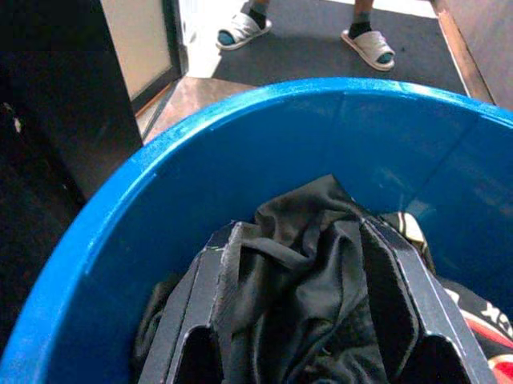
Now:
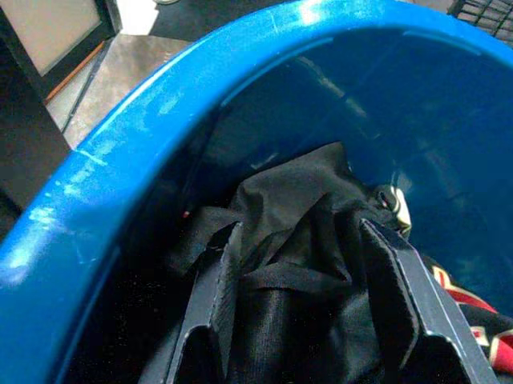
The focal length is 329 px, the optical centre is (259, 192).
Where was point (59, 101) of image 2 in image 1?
hidden
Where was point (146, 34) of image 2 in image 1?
[209, 76]
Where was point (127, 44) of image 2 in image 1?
[192, 85]
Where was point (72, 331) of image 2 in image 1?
on the gripper
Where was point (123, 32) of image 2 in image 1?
[188, 74]
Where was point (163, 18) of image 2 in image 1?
[225, 62]
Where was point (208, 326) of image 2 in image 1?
on the gripper
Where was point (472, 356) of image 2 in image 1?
on the gripper
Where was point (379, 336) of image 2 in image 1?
on the gripper
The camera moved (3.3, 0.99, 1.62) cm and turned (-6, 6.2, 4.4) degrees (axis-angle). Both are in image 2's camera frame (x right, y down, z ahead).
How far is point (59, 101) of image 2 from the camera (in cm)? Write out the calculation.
Same point in image 1: hidden, so can't triangulate
Depth ≈ 81.5 cm
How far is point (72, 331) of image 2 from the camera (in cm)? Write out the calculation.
Same point in image 1: it moves with the camera, so can't triangulate
Depth ≈ 6.3 cm
